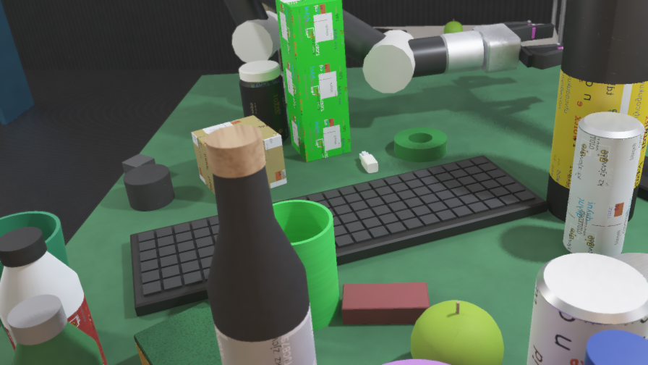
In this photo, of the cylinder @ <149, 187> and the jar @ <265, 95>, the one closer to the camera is the cylinder.
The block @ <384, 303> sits 51.7 cm from the camera.
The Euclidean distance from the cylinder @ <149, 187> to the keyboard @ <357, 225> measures 25.7 cm.
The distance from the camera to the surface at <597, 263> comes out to 37.5 cm.
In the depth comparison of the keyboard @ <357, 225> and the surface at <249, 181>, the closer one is the surface at <249, 181>.
